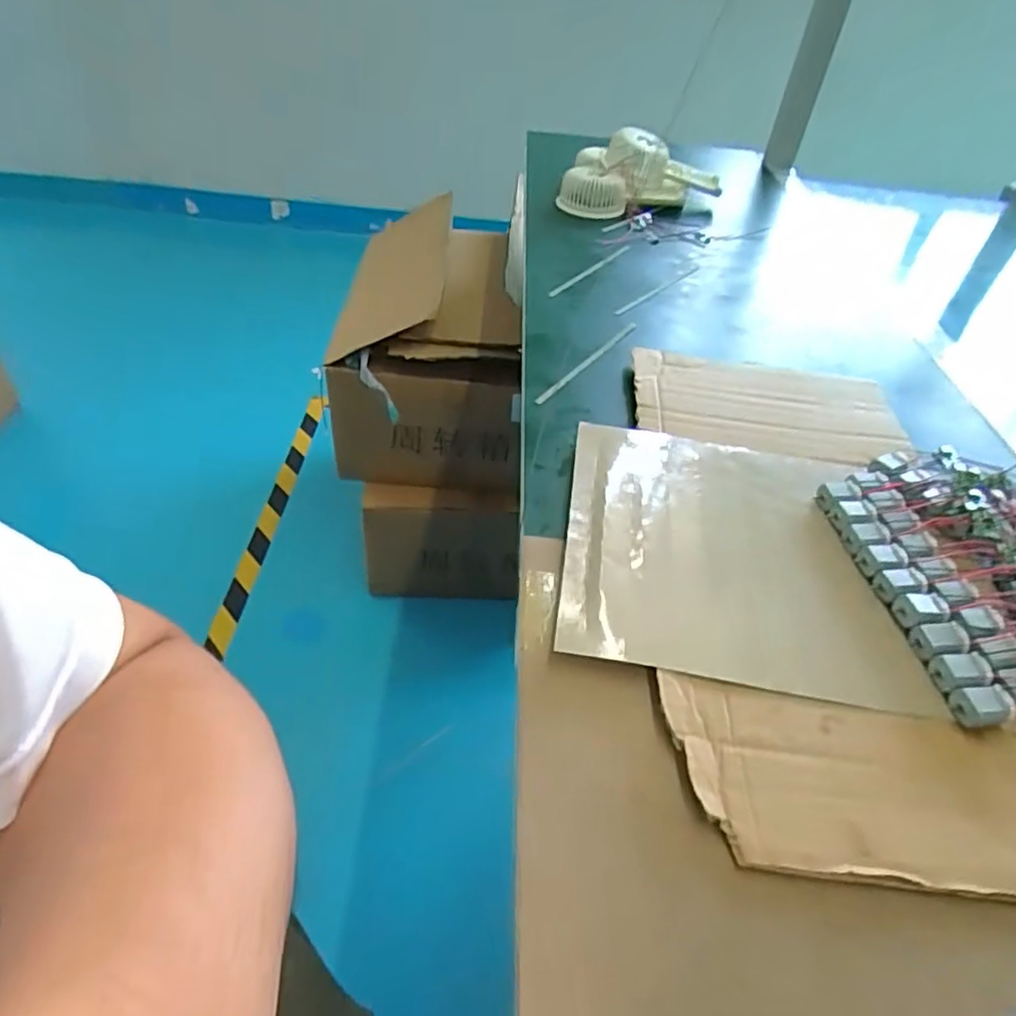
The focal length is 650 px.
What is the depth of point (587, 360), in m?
0.569
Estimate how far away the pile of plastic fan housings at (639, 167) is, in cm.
85.3
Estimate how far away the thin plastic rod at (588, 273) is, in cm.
71.5
